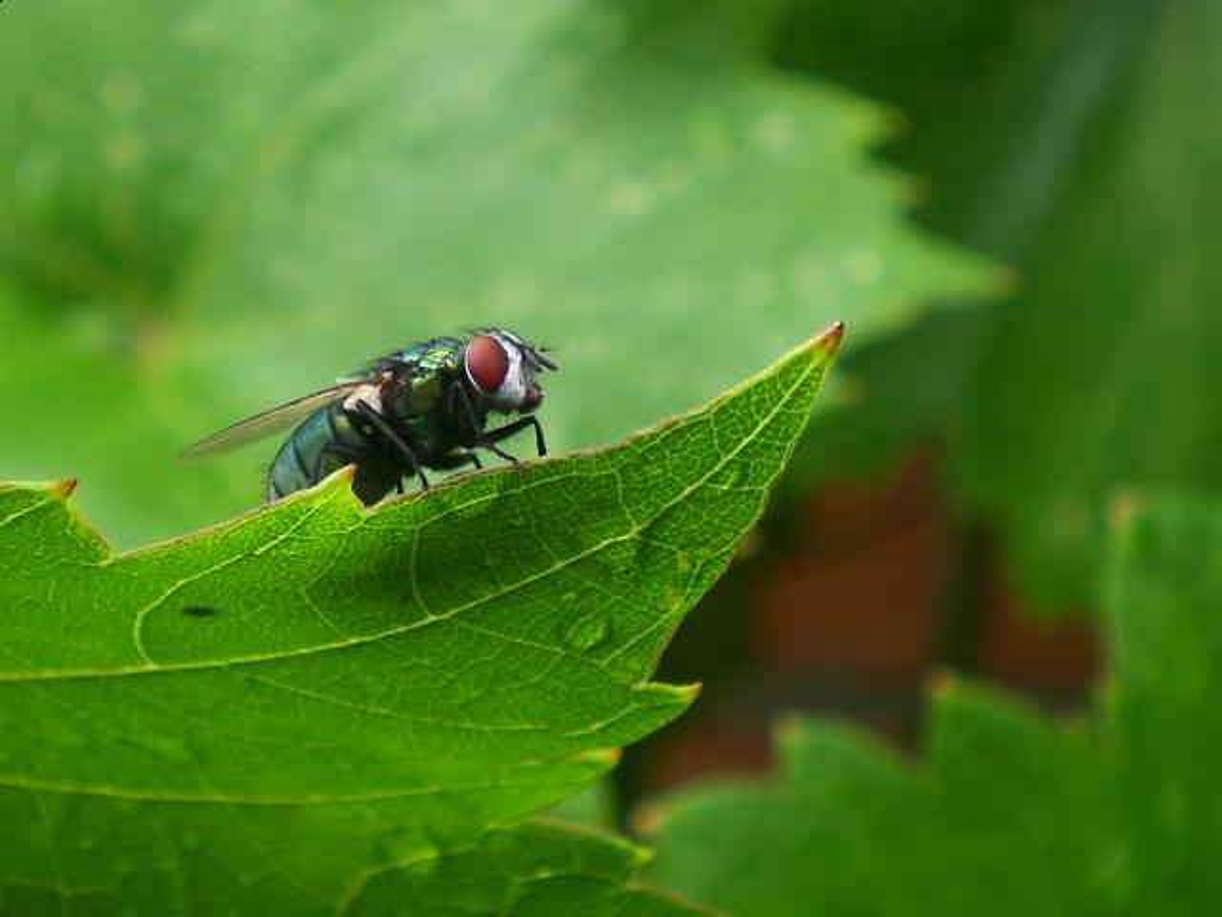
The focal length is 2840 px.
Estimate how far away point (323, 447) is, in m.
0.07
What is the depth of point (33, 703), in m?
0.06
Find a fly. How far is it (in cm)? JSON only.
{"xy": [401, 417], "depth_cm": 7.5}
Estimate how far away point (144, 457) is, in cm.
11.0
